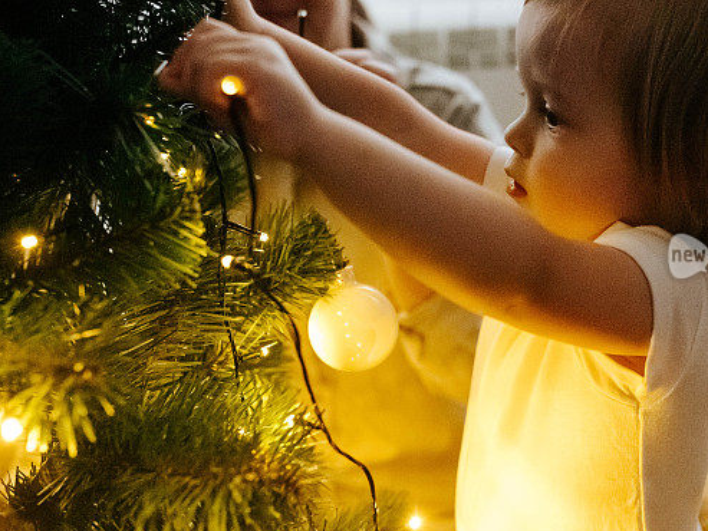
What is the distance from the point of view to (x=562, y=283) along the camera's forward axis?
18.6 inches

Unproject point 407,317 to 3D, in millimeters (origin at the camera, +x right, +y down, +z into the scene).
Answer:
(41, 40, 693)

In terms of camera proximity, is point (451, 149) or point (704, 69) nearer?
point (704, 69)

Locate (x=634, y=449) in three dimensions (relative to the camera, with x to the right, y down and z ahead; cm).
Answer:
(17, 11, 53)

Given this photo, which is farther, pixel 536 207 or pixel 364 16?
pixel 364 16

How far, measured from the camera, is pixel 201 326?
1.56ft

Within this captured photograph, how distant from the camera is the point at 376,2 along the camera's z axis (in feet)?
4.71

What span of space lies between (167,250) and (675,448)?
325 mm

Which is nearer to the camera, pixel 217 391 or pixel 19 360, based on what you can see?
pixel 19 360

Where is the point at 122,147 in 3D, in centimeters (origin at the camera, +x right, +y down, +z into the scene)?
(-9, -5, 37)

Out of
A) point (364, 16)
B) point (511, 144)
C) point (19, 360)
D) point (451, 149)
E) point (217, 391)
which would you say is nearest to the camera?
point (19, 360)

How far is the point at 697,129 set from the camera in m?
0.51

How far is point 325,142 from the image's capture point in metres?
0.46

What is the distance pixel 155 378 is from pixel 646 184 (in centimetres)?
30

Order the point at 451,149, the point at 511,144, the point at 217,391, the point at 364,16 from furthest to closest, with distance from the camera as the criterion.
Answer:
the point at 364,16
the point at 451,149
the point at 511,144
the point at 217,391

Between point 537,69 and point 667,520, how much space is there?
29cm

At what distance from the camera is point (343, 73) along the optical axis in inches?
24.4

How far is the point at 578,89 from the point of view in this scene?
52cm

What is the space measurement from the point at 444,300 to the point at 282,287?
229 mm

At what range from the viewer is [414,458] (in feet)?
2.54

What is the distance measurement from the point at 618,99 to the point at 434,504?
42 cm

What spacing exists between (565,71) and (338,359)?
0.70 feet

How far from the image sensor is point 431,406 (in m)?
0.77
